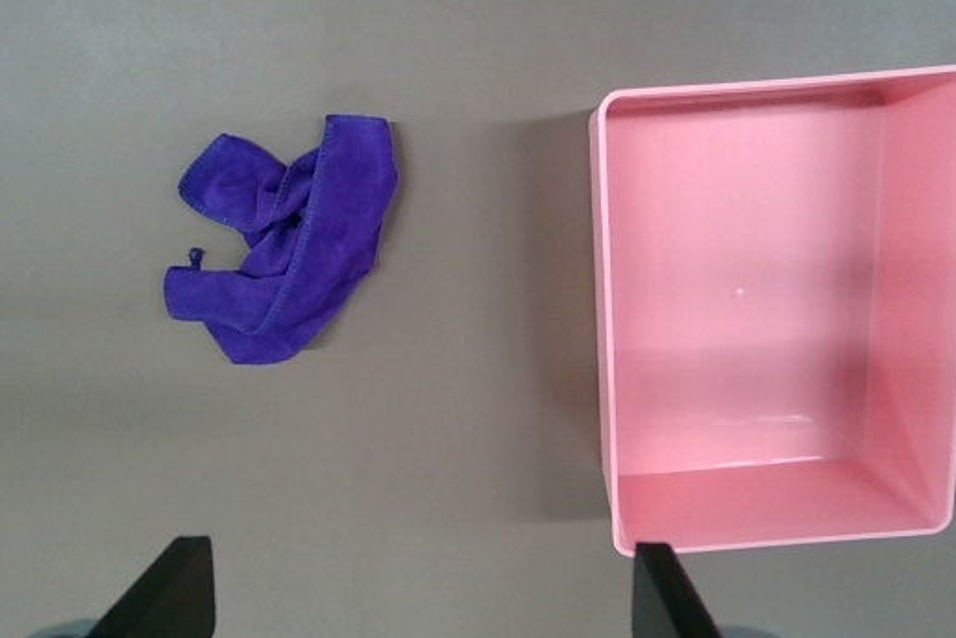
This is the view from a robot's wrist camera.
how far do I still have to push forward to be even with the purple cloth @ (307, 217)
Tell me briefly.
Something like 35.5 cm.
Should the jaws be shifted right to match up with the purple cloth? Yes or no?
No.
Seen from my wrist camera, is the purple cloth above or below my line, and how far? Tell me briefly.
Nudge it 7.4 cm up.
